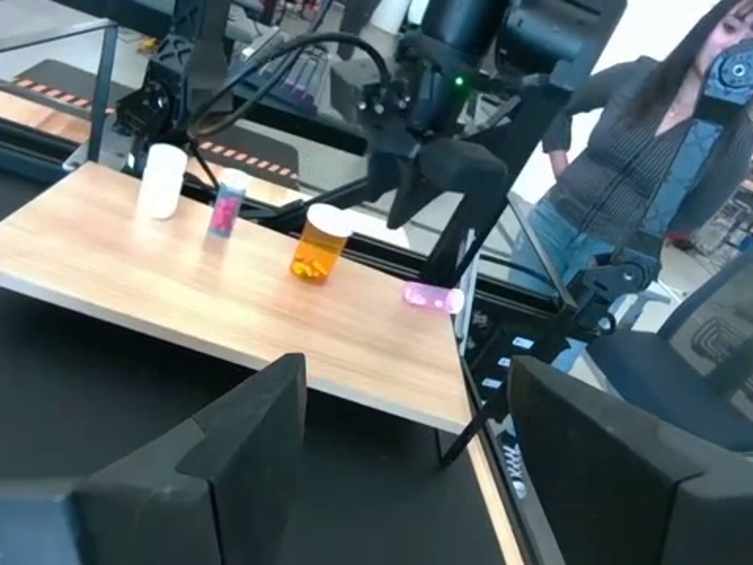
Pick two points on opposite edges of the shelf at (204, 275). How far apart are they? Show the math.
Actual size ≈ 38.5 cm
Endpoints: (12, 213), (456, 358)
Size in pixels = √((456 − 12)² + (358 − 213)²) = 467 px
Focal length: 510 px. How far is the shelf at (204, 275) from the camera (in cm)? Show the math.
Depth = focal length × actual size / size in pixels = 510 × 38.5 / 467 = 42.0 cm
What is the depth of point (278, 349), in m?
0.391
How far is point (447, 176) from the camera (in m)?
0.373
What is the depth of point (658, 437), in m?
0.068
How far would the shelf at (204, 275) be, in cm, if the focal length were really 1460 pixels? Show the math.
Depth = focal length × actual size / size in pixels = 1460 × 38.5 / 467 = 120.4 cm
